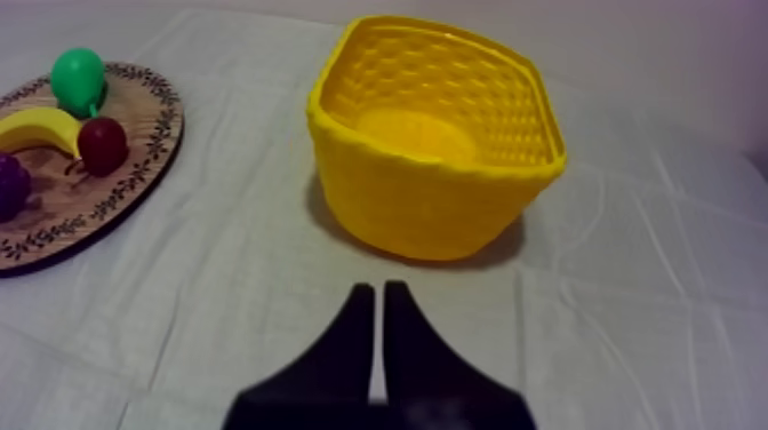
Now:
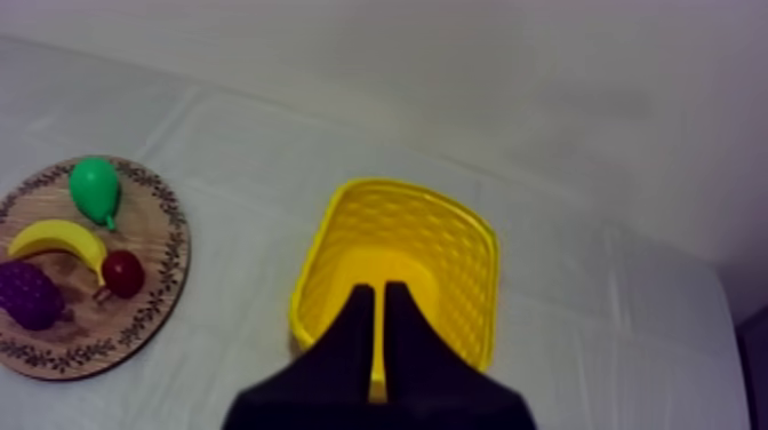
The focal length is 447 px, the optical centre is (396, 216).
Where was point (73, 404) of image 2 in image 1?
[27, 297]
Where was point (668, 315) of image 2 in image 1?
[718, 189]
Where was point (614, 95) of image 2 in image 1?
out of view
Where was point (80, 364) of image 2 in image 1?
[40, 246]
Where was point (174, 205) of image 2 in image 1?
[166, 88]
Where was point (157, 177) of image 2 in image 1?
[148, 70]
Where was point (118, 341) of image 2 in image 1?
[90, 215]
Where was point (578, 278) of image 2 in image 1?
[620, 149]
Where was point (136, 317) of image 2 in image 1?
[115, 189]
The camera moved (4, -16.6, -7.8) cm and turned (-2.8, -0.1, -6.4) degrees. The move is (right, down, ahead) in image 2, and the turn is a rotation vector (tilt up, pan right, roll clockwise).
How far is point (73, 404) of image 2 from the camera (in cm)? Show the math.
Same point in image 1: (27, 297)
Lens distortion: too large to triangulate
Depth by eye ~ 32.1 cm
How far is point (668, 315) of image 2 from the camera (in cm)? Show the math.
Same point in image 1: (718, 189)
Lens distortion: too large to triangulate
Depth by eye ~ 59.2 cm
